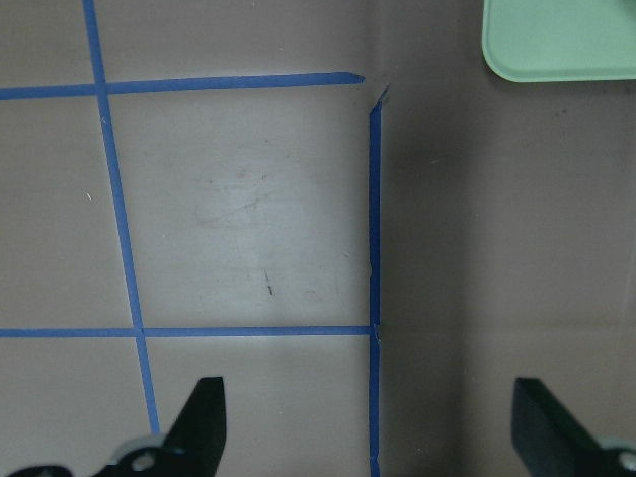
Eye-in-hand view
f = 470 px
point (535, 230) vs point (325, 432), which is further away Probably point (325, 432).
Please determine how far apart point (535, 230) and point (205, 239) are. Close to 30.9 cm.
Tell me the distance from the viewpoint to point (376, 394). The camera is 48.8 cm from point (376, 394).
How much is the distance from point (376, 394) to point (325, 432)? roughly 7.2 cm
